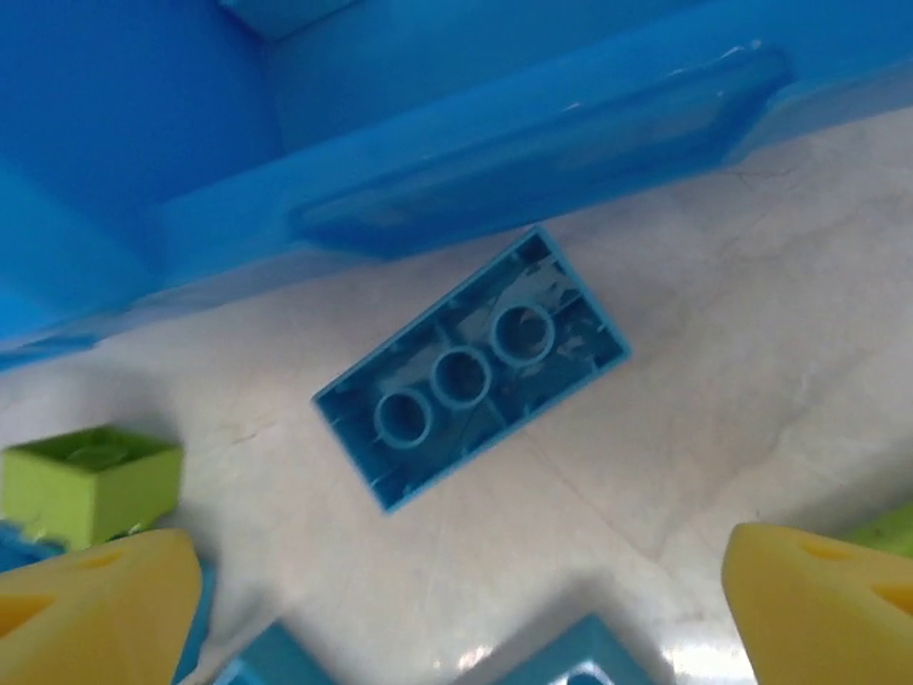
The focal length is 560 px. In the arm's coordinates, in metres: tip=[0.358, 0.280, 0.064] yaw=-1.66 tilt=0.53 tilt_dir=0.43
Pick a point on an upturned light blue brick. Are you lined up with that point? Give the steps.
Upturned light blue brick: pixel (471, 368)
Going straight down, the gripper lands at: (512, 484)
Offset right in the picture ≈ -0.007 m
Offset up in the picture ≈ 0.029 m
Picture right, in the arm's axes = (cos(yaw), sin(yaw)) = (cos(-1.66), sin(-1.66)) = (-0.089, -0.996)
Picture up, in the arm's axes = (-sin(yaw), cos(yaw)) = (0.996, -0.089)
Move = offset right × picture right + offset up × picture up = -0.007 × (-0.089, -0.996) + 0.029 × (0.996, -0.089) = (0.030, 0.004) m
Target = tip + move = (0.358, 0.280) + (0.030, 0.004) = (0.388, 0.284) m
Length of the move = √(0.030² + 0.004²) = 0.030 m
Lined up (within 0.02 m)? 0.030 ≥ 0.02, so no
